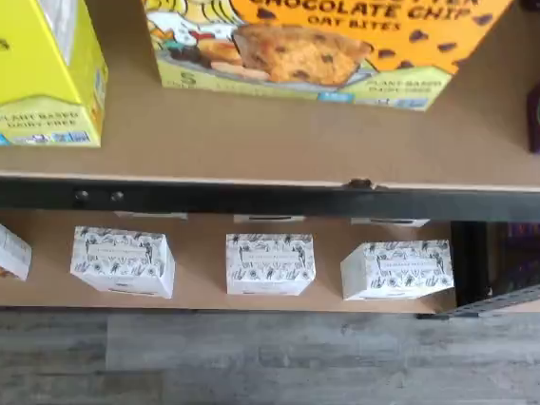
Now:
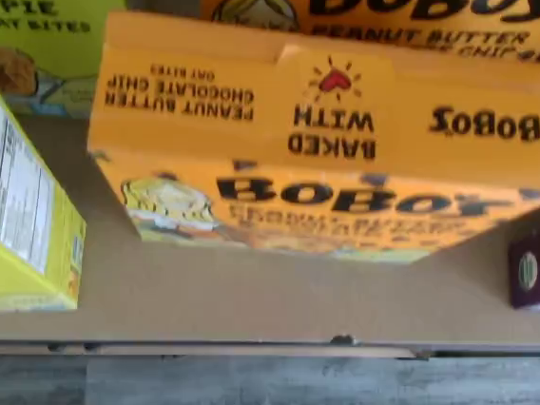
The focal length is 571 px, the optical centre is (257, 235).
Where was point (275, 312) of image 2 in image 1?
[293, 155]
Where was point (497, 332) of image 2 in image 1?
[517, 176]
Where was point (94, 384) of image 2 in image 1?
[115, 340]
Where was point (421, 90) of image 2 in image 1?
out of view
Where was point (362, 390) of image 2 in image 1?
[382, 349]
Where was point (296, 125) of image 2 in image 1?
out of view
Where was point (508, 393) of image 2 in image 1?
[531, 353]
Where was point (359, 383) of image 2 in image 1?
[379, 342]
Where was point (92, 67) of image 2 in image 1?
out of view
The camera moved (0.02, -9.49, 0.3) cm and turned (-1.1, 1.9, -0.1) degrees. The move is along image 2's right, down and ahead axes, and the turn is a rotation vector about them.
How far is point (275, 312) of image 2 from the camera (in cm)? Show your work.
In image 1: (293, 155)
Lens distortion: small
With the camera's turn undone = (293, 155) rotated by (1.1, -1.9, 0.1) degrees = (274, 144)
Shift in y = 144 − 312 = -168 px
Pixels from centre = 144 − 235 = -91 px
Depth = (focal length × move down − pixels from centre × move ahead) / shift = (571 × (-9.49) − (-91) × 0.3) / (-168) = (-5418.79 − (-27.3)) / (-168) = -5391.49 / (-168) = 32.1 cm
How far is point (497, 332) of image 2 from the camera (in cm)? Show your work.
In image 1: (517, 176)
Lens distortion: small
With the camera's turn undone = (517, 176) rotated by (1.1, -1.9, 0.1) degrees = (495, 166)
Shift in y = 166 − 332 = -166 px
Pixels from centre = 166 − 235 = -69 px
Depth = (focal length × move down − pixels from centre × move ahead) / shift = (571 × (-9.49) − (-69) × 0.3) / (-166) = (-5418.79 − (-20.7)) / (-166) = -5398.09 / (-166) = 32.5 cm
